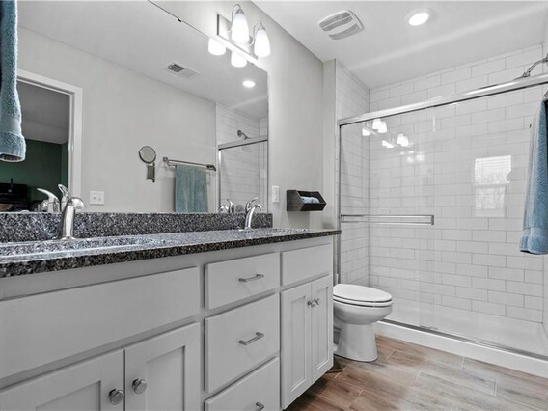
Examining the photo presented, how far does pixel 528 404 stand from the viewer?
152 cm

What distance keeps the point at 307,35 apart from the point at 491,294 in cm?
266

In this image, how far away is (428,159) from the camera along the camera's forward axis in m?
2.69

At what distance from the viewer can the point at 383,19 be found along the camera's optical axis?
2147 mm

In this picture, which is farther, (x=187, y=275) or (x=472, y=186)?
(x=472, y=186)

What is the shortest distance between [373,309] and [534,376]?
1.02 metres

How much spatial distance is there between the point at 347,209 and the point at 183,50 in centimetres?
189

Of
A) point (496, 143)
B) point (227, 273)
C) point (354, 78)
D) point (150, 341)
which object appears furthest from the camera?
point (354, 78)

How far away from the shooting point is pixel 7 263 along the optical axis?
0.61m

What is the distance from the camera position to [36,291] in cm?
67

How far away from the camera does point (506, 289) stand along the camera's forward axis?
2.46 metres

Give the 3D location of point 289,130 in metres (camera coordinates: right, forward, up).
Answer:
(0.13, 2.33, 0.58)

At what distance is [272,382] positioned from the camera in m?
1.30

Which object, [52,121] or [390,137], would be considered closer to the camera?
[52,121]

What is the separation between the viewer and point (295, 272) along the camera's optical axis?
145 centimetres

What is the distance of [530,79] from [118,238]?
2.51 metres

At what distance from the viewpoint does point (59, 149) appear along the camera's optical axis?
47.1 inches

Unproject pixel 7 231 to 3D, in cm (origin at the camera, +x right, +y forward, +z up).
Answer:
(-90, 103, -9)

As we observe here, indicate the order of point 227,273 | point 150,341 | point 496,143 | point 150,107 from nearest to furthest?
point 150,341, point 227,273, point 150,107, point 496,143

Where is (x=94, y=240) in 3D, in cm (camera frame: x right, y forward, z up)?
(-69, 117, -14)

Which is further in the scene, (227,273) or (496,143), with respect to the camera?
(496,143)

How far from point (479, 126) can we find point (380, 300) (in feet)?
5.99

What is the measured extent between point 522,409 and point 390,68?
2.72m
